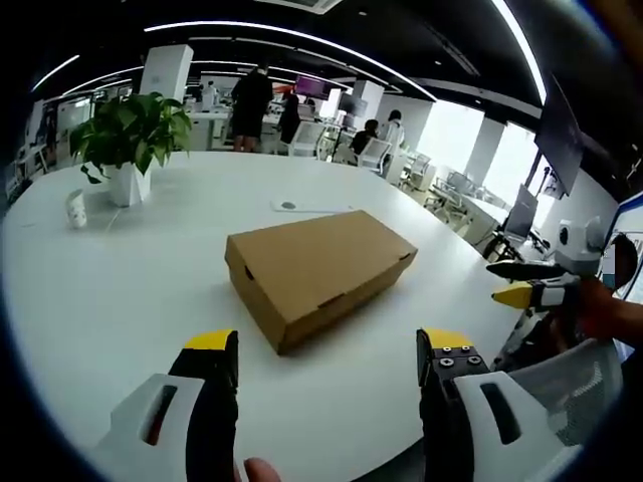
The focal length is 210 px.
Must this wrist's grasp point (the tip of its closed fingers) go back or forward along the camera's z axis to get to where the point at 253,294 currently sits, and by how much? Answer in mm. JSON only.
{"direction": "forward", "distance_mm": 115}

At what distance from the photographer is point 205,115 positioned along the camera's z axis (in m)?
2.298

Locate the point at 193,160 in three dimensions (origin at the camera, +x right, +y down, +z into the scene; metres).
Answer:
(-0.578, -0.338, 0.723)

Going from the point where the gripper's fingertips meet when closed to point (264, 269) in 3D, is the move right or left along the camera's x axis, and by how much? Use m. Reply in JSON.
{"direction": "left", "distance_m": 0.072}

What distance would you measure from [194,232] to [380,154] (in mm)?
3235

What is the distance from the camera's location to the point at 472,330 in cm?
34.6

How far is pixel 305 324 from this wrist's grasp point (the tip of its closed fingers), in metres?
0.108

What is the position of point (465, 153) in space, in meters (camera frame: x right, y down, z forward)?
(3.416, -2.166, 4.199)

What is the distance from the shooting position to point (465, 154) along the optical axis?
4.211 metres

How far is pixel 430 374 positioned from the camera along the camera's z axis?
0.070 metres

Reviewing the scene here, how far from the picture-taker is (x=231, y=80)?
14.736ft

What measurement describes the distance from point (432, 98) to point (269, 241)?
6609mm

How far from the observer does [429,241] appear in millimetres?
646

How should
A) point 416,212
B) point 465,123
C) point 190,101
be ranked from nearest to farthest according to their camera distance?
point 416,212, point 190,101, point 465,123

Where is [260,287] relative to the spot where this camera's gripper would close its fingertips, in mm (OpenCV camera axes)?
(-71, 1, 91)

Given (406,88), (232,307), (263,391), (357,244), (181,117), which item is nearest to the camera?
(263,391)

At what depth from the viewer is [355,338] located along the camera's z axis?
11.42 inches

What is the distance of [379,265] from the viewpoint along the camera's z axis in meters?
0.305

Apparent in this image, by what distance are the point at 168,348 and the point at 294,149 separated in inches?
105.76

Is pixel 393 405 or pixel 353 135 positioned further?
pixel 353 135

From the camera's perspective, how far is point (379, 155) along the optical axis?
3121 millimetres

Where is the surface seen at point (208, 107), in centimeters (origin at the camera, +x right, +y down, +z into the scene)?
(-290.7, -316.9, 376.9)

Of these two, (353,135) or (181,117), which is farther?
(353,135)

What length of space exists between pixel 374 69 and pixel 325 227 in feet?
21.439

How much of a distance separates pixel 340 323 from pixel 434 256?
0.402 metres

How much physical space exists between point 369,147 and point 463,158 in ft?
10.305
